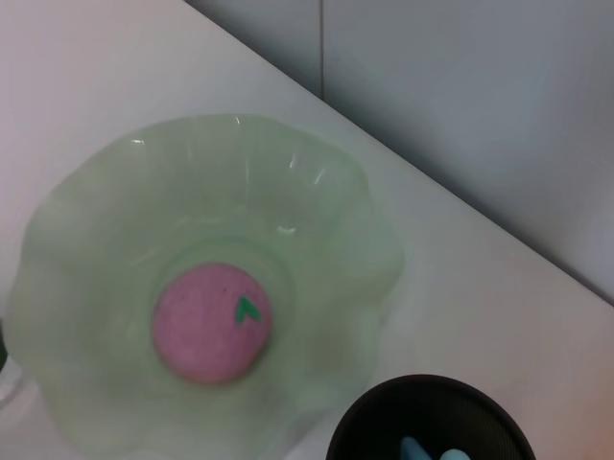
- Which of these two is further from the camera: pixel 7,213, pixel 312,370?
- pixel 7,213
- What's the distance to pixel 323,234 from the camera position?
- 37.7cm
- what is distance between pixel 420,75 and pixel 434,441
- 22.7cm
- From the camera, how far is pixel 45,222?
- 33.9cm
